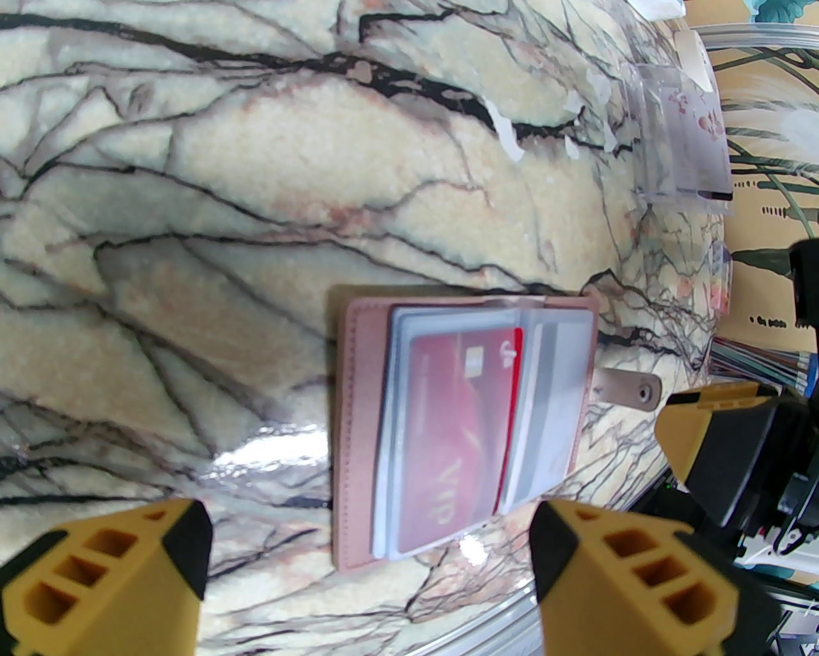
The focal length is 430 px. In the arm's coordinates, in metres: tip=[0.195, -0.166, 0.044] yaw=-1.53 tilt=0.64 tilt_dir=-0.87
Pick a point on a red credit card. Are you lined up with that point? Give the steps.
Red credit card: at (460, 435)
Going straight down, the gripper lands at: (282, 454)
Gap right in the picture ~ 0.063 m
Gap up in the picture ~ -0.003 m
Picture right, in the arm's axes = (cos(yaw), sin(yaw)) = (cos(-1.53), sin(-1.53)) = (0.041, -0.999)
Picture up, in the arm's axes = (-sin(yaw), cos(yaw)) = (0.999, 0.041)
Move = gap right * picture right + gap up * picture up = 0.063 * (0.041, -0.999) + (-0.003) * (0.999, 0.041) = (0.000, -0.063) m
Target = tip + move = (0.195, -0.166) + (0.000, -0.063) = (0.195, -0.229) m
Distance to move = sqrt(0.000**2 + (-0.063)**2) = 0.063 m
Lined up (within 0.02 m)? 0.063 >= 0.02, so no
